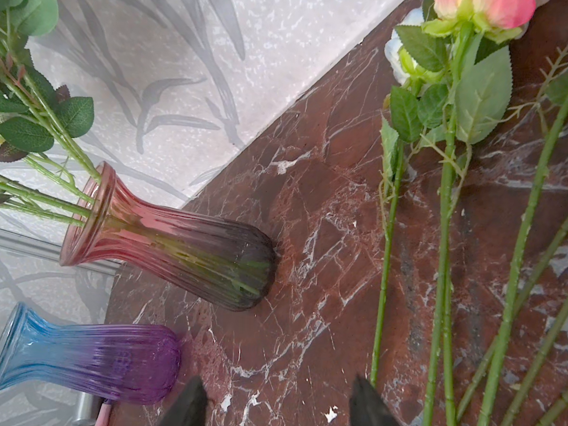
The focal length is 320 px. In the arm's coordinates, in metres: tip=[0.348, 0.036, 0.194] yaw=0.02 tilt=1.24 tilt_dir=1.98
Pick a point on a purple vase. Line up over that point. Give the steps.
Purple vase: pixel (108, 360)
Going straight down, the gripper lands at: (483, 416)
Error right in the picture ≈ -0.429 m
Error up in the picture ≈ 0.074 m
Picture right, in the arm's axes = (cos(yaw), sin(yaw)) = (cos(0.02), sin(0.02)) = (1.000, 0.020)
Picture up, in the arm's axes = (-sin(yaw), cos(yaw)) = (-0.020, 1.000)
Move = error right · picture right + error up · picture up = -0.429 · (1.000, 0.020) + 0.074 · (-0.020, 1.000) = (-0.430, 0.065) m
Target = tip + move = (0.348, 0.036) + (-0.430, 0.065) = (-0.082, 0.101) m
Length of the move = √((-0.430)² + 0.065²) = 0.435 m
Lined up before moving (within 0.02 m)? 0.435 ≥ 0.02, so no
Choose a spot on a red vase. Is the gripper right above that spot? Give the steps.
Red vase: pixel (213, 255)
Going straight down, the gripper lands at: (483, 416)
Error right in the picture ≈ -0.207 m
Error up in the picture ≈ 0.148 m
Picture right, in the arm's axes = (cos(yaw), sin(yaw)) = (cos(0.02), sin(0.02)) = (1.000, 0.020)
Picture up, in the arm's axes = (-sin(yaw), cos(yaw)) = (-0.020, 1.000)
Move = error right · picture right + error up · picture up = -0.207 · (1.000, 0.020) + 0.148 · (-0.020, 1.000) = (-0.210, 0.144) m
Target = tip + move = (0.348, 0.036) + (-0.210, 0.144) = (0.138, 0.180) m
Length of the move = √((-0.210)² + 0.144²) = 0.255 m
Lined up (within 0.02 m)? 0.255 ≥ 0.02, so no
